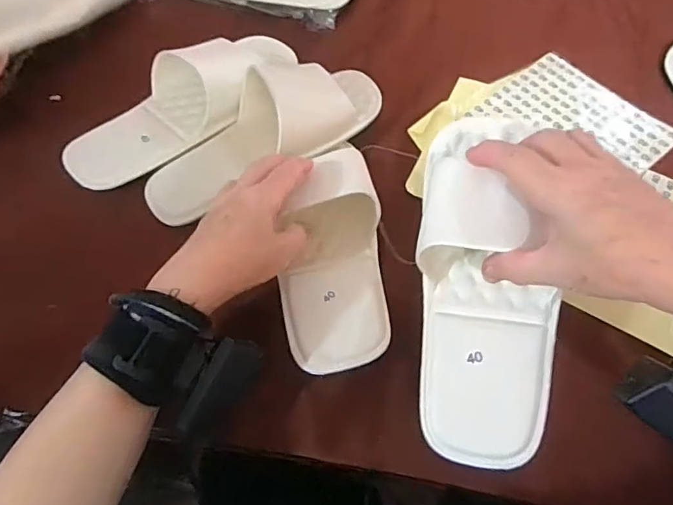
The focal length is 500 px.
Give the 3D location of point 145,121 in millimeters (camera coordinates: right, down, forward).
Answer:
(-192, -133, 530)

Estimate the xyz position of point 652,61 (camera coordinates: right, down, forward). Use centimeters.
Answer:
(35.2, -21.3, 52.9)

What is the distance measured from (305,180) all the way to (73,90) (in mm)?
376

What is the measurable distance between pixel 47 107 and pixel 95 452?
1.521 feet

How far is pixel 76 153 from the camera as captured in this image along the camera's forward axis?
1.659 feet

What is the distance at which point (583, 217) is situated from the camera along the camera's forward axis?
0.824 feet

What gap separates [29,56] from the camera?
0.596 metres

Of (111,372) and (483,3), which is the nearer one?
(111,372)

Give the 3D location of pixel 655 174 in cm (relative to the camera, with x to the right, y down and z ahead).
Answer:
(29.9, -7.3, 44.5)

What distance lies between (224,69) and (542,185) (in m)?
0.353

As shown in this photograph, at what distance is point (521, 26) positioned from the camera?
592 millimetres

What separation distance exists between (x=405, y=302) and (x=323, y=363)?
8.4cm

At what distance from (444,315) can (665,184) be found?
275 millimetres

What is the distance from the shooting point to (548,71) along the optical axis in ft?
1.731

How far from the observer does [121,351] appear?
0.316 meters

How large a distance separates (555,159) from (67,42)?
22.55 inches

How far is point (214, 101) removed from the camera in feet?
1.632

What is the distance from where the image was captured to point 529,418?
0.315 metres

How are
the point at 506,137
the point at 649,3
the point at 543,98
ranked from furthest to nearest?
the point at 649,3 → the point at 543,98 → the point at 506,137

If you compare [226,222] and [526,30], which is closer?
[226,222]

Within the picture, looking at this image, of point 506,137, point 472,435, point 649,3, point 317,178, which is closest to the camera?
point 472,435

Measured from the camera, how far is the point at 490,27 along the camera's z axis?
59.4 centimetres

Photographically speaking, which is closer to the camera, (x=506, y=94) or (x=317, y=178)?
(x=317, y=178)
